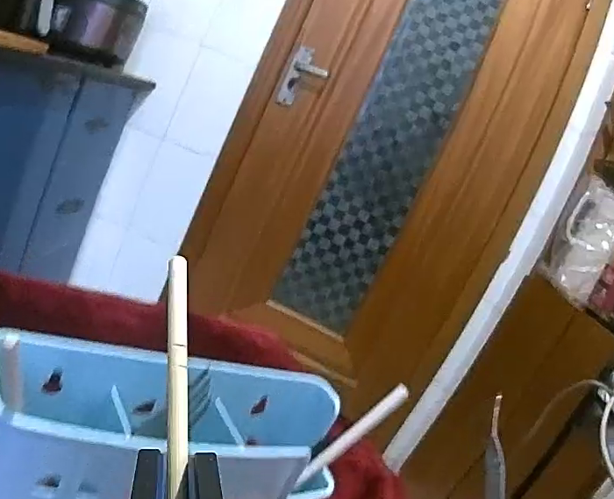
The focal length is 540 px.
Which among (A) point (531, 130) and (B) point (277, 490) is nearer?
(B) point (277, 490)

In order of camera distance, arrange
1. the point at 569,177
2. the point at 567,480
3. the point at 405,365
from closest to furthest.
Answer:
the point at 567,480, the point at 569,177, the point at 405,365

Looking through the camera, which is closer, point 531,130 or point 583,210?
point 583,210

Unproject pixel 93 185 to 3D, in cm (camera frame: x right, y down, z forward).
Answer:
(-59.9, -19.4, 145.9)

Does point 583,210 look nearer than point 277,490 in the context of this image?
No

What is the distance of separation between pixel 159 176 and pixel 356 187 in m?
0.569

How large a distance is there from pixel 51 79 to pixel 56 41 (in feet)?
1.028

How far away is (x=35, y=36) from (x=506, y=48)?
1.231m

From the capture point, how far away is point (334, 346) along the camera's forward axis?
1.633m

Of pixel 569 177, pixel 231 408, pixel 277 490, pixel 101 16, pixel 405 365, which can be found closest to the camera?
pixel 277 490

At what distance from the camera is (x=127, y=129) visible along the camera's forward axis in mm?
1508

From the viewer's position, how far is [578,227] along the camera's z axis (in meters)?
1.284

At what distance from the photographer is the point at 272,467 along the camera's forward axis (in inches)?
9.13

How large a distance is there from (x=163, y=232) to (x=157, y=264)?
0.331 feet

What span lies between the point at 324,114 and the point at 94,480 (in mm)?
1395

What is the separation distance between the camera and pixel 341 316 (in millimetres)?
1621

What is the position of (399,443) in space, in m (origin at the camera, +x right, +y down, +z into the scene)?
(0.317, 0.606, 1.658)

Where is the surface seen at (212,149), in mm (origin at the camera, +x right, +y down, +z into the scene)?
(-261, -289, 1522)

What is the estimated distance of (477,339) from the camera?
61.22 inches

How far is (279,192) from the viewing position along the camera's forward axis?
1542mm

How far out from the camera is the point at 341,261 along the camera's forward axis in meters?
1.586

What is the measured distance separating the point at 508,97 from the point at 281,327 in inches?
38.21

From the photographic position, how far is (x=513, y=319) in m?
1.387
